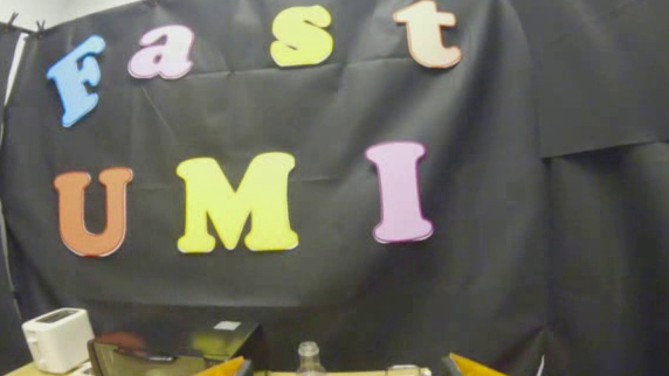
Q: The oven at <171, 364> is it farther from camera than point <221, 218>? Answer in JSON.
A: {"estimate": false}
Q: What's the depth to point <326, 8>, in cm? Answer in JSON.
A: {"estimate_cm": 120.6}
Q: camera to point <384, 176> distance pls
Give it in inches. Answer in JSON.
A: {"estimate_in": 41.1}
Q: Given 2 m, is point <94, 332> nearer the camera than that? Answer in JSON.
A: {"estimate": true}
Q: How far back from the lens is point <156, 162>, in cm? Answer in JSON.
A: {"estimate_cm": 106.9}
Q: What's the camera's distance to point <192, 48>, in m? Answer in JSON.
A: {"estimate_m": 1.178}
